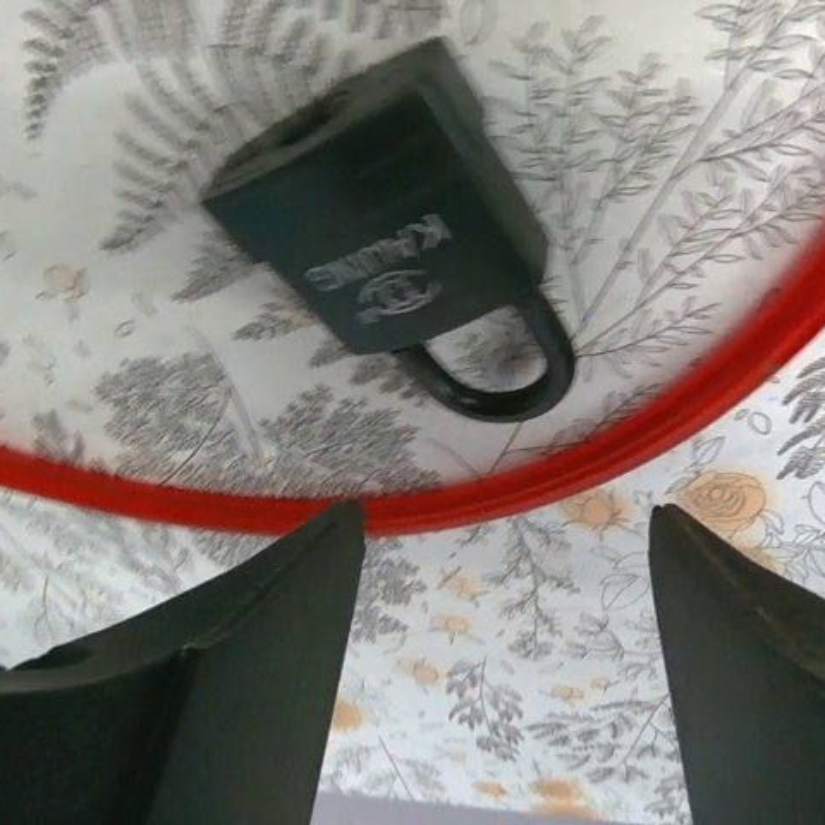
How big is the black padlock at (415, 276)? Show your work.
Physical size ≈ 8.5 cm
Edges: (312, 105), (502, 420)
Size in pixels = √((502 - 312)² + (420 - 105)²) = 368 px
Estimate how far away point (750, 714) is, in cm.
8.6
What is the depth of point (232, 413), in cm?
21.9
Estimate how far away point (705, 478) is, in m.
0.218
